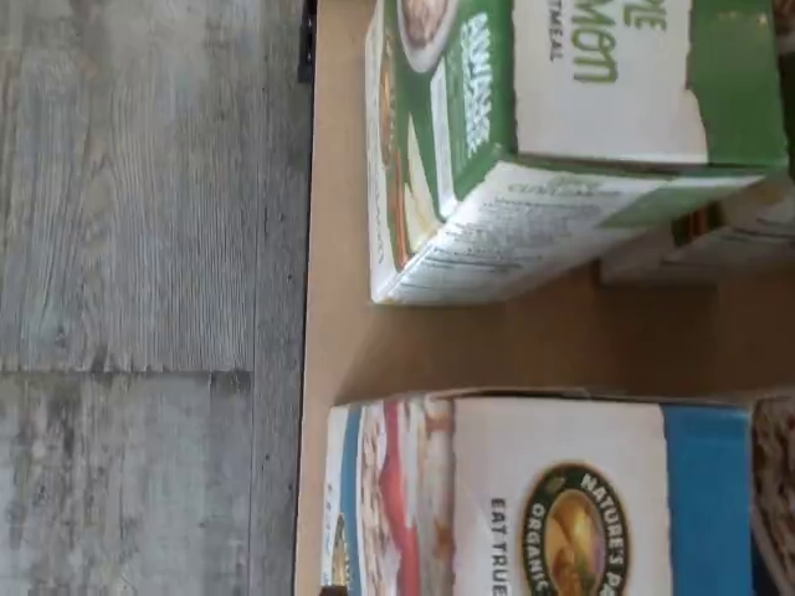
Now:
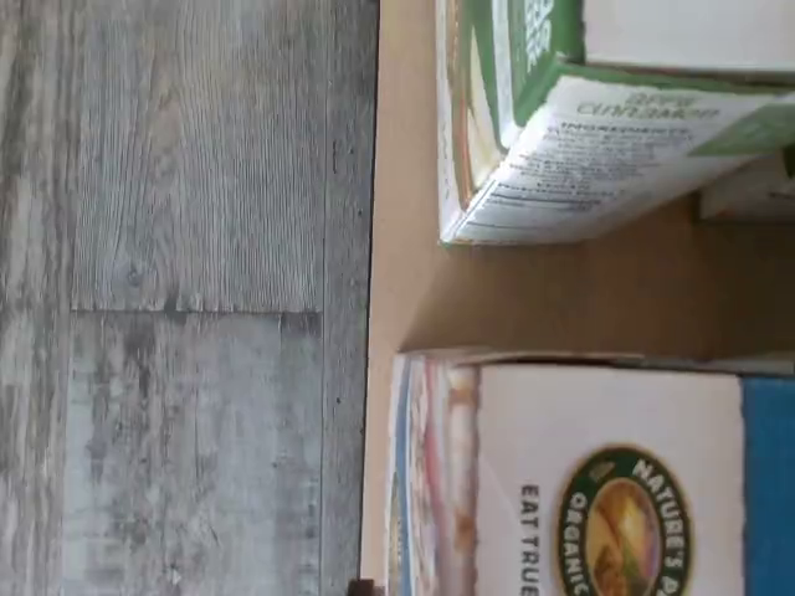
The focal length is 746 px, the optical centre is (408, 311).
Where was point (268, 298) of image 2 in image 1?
[198, 358]
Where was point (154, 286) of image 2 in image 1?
[82, 346]
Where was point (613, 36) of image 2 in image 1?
[540, 133]
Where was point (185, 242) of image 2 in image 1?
[115, 303]
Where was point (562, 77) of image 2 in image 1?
[498, 163]
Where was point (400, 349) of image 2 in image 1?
[335, 403]
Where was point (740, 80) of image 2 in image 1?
[637, 169]
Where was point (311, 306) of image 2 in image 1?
[241, 365]
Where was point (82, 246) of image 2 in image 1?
[8, 307]
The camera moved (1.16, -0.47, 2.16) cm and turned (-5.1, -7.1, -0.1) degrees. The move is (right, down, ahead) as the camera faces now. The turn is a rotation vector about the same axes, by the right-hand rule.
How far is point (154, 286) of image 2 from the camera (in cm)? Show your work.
Match in image 1: (82, 346)
Lens distortion: small
With the camera's turn undone = (82, 346) rotated by (5.1, 7.1, 0.1) degrees = (187, 279)
Shift in x = 187 - 154 = 33 px
Pixels from centre = 187 - 408 = -221 px
Depth = (focal length * move right - pixels from centre * move ahead) / shift = (746 * 1.16 - (-221) * 2.16) / 33 = (865.36 - (-477.36)) / 33 = 1342.72 / 33 = 40.7 cm
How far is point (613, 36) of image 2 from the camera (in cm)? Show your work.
Match in image 1: (540, 133)
Lens distortion: small
With the camera's turn undone = (540, 133) rotated by (5.1, 7.1, 0.1) degrees = (643, 55)
Shift in x = 643 - 613 = 30 px
Pixels from centre = 643 - 408 = 235 px
Depth = (focal length * move right - pixels from centre * move ahead) / shift = (746 * 1.16 - 235 * 2.16) / 30 = (865.36 - 507.6) / 30 = 357.76 / 30 = 11.9 cm
